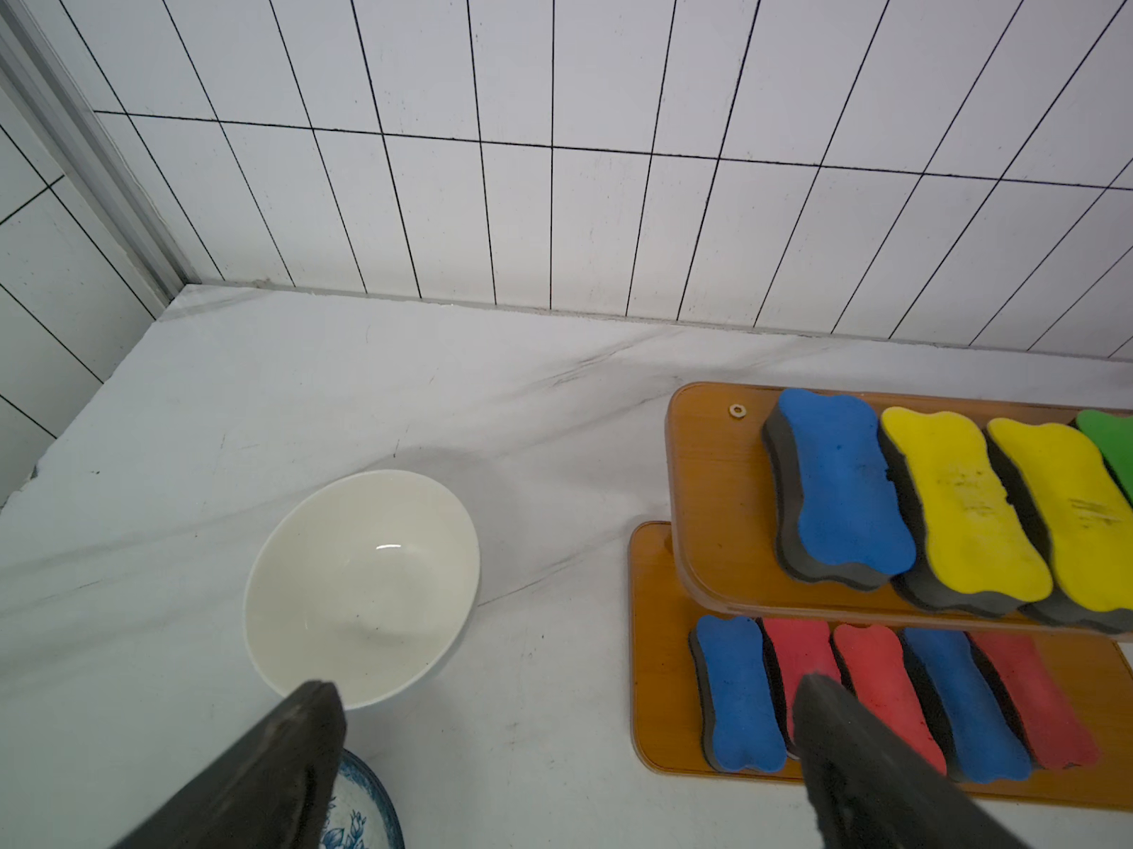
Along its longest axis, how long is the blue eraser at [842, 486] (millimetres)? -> close to 67 millimetres
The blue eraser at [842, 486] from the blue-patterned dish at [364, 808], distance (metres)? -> Close to 0.244 metres.
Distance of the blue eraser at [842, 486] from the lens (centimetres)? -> 16.5 centimetres.
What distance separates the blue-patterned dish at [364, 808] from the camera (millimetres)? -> Depth: 220 millimetres.
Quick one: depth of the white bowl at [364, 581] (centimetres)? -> Estimated at 29.7 centimetres.
